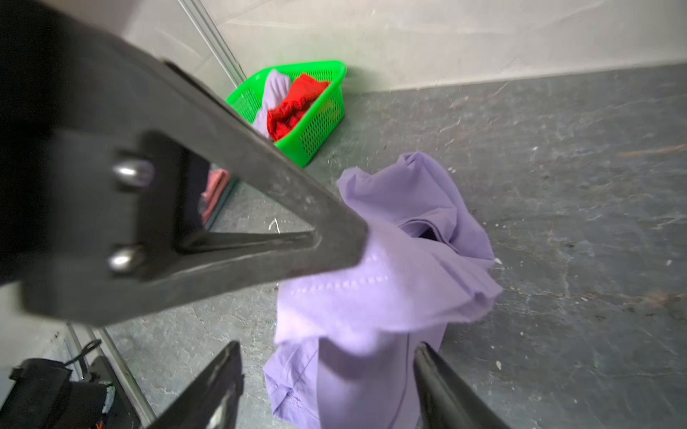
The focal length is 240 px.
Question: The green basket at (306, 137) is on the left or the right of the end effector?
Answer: Left

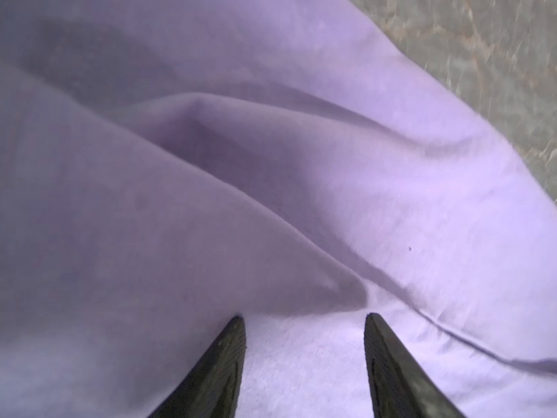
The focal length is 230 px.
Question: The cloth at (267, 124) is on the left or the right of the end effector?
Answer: Left

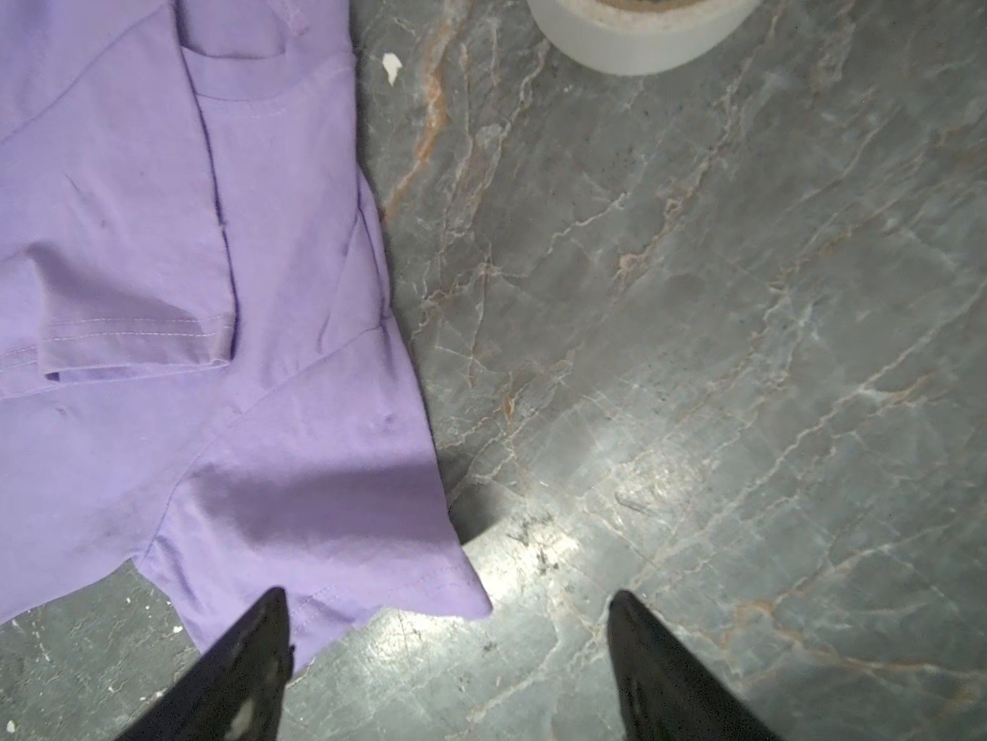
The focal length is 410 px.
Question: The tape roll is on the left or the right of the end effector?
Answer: Right

